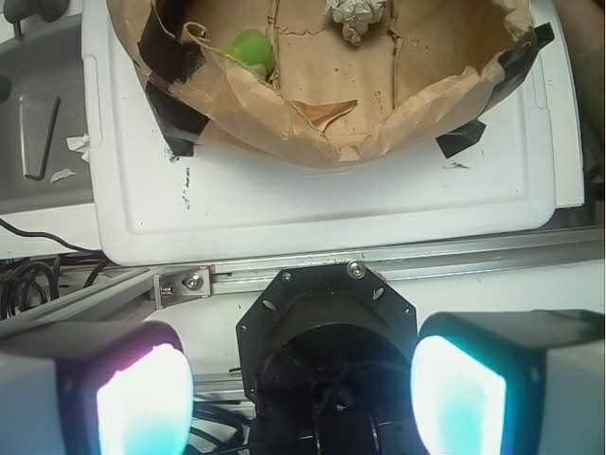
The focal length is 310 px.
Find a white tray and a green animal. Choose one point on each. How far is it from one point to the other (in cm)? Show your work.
White tray: pixel (311, 209), depth ≈ 28.4 cm
Green animal: pixel (252, 45), depth ≈ 23.7 cm
Gap in the image plane ≈ 13.4 cm
Depth gap = 28.4 − 23.7 = 4.7 cm
Distance = √(gap in the image plane² + depth gap²) = √(13.4² + 4.7²) = 14.2 cm
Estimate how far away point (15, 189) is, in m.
0.410
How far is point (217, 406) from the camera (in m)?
0.314
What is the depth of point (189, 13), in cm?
26.3
